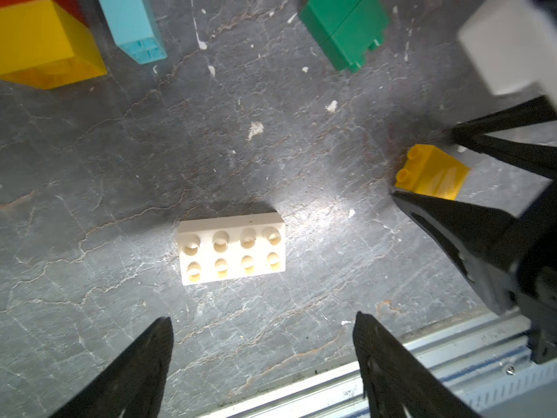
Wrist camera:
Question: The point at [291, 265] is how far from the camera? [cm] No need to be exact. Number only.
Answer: 17

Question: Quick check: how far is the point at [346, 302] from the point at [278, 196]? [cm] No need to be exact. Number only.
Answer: 10

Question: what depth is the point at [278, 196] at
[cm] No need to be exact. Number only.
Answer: 16

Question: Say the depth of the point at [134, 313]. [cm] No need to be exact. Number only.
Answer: 15

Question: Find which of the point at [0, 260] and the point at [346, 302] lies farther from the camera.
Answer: point at [346, 302]

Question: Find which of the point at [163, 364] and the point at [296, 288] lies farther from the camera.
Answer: point at [296, 288]

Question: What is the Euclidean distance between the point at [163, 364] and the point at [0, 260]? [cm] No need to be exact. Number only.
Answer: 12

